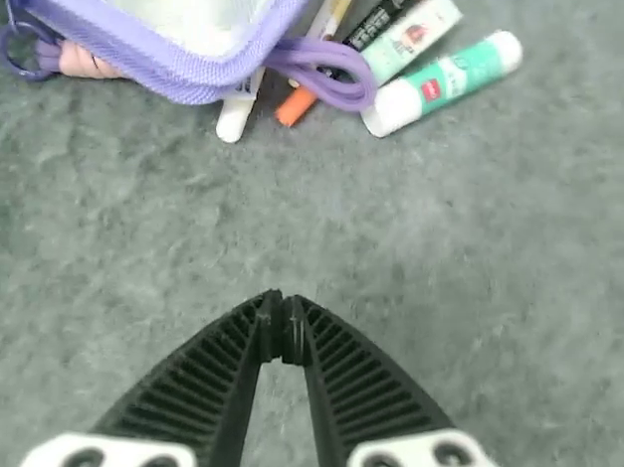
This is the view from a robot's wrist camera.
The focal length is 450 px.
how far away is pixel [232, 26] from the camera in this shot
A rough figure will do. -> 21cm
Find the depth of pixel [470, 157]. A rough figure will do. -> 23cm
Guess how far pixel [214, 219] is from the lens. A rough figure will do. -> 20cm
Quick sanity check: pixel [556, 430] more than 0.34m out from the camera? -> no
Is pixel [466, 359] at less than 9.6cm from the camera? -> no
